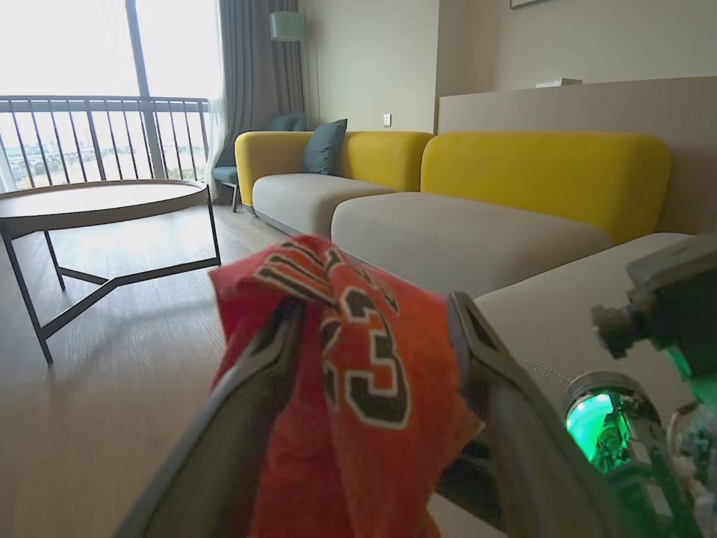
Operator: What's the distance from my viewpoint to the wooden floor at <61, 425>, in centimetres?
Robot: 92.5 cm
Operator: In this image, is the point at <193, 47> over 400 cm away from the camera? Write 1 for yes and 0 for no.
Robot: 0
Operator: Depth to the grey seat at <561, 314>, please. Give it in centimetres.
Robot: 58.9 cm
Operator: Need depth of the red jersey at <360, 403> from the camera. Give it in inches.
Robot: 3.8 in
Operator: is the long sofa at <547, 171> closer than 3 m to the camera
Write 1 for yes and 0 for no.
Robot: 1
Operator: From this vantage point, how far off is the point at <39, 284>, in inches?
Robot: 67.9 in
